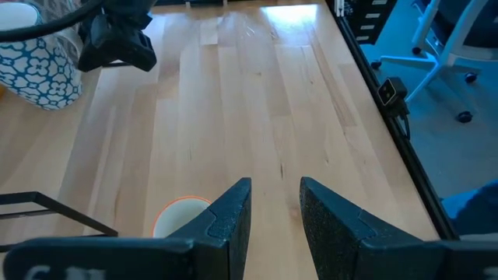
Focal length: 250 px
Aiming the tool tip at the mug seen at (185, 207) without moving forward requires 9.6 cm left and 13.4 cm down.
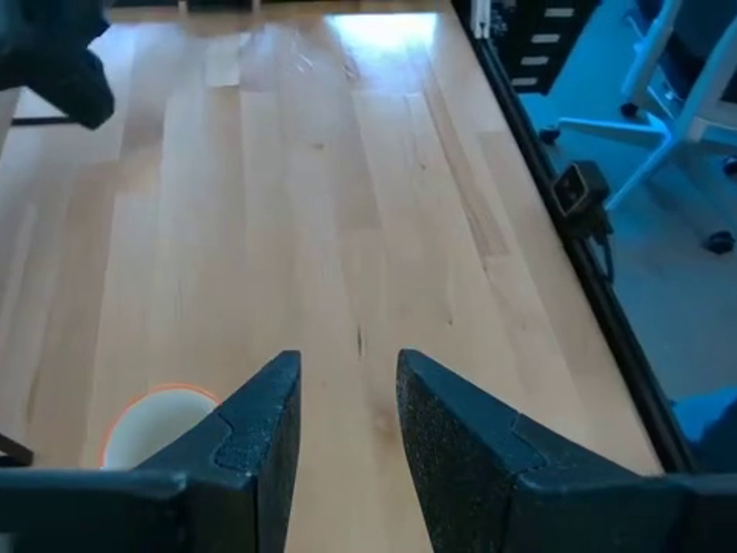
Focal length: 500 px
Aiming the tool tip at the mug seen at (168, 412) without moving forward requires 9.8 cm left and 13.6 cm down.
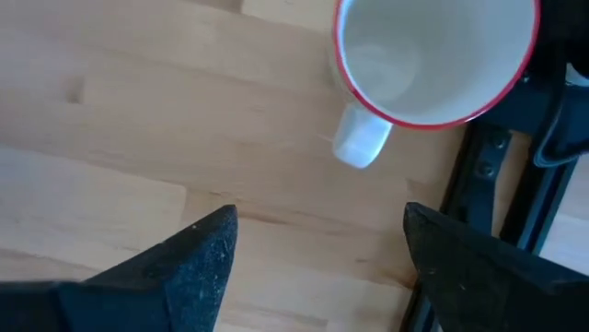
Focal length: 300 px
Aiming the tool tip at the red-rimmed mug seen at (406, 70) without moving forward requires 7.3 cm right and 4.5 cm up.
